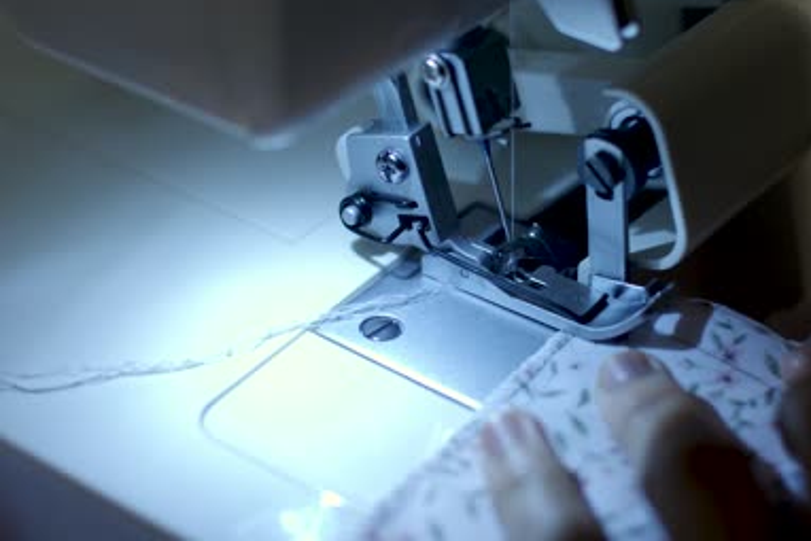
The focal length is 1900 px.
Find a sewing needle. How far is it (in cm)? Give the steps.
Location: (495, 189)
Opposite edges: (485, 138), (508, 240)
Size in the image = √((508 − 485)² + (240 − 138)²) = 105 px
Physical size ≈ 2.2 cm
Distance from the camera = focal length × physical size ÷ size in the image = 1900 × 2.2 ÷ 105 = 39.8 cm
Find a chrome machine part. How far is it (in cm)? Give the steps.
Location: (398, 177)
Opposite edges: (387, 81), (406, 245)
Size in the image = √((406 − 387)² + (245 − 81)²) = 165 px
Physical size ≈ 3.4 cm
Distance from the camera = focal length × physical size ÷ size in the image = 1900 × 3.4 ÷ 165 = 39.2 cm
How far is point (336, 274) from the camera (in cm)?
40.4
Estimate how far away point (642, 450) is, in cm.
34.1
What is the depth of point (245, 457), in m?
0.359
